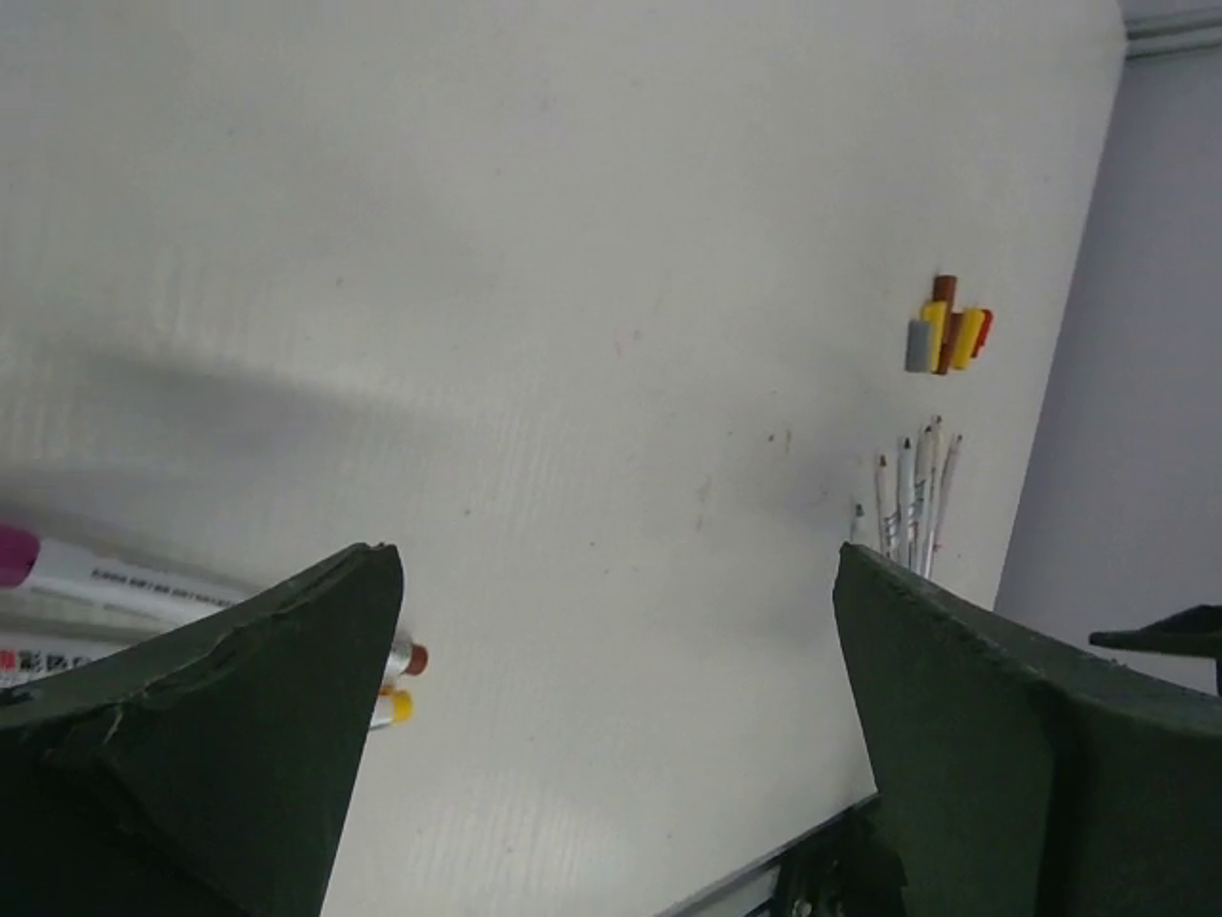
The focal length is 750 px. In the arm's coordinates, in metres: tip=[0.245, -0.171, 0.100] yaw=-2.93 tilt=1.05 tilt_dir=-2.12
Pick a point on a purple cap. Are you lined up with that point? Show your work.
Purple cap: at (20, 545)
Spot straight below the gripper: (386, 494)
Error right in the image: about -0.081 m
Error up in the image: about 0.006 m, after correcting for the viewing angle (in raw pixels, the point is below the landing spot)
Image right, in the arm's axes = (cos(yaw), sin(yaw)) = (cos(-2.93), sin(-2.93)) = (-0.978, -0.210)
Image up, in the arm's axes = (-sin(yaw), cos(yaw)) = (0.210, -0.978)
Move = error right * image right + error up * image up = -0.081 * (-0.978, -0.210) + 0.006 * (0.210, -0.978) = (0.080, 0.011) m
Goal = tip + move = (0.245, -0.171) + (0.080, 0.011) = (0.325, -0.160) m
Distance to move = sqrt(0.080^2 + 0.011^2) = 0.081 m
Lined up (within 0.02 m)? 0.081 >= 0.02, so no
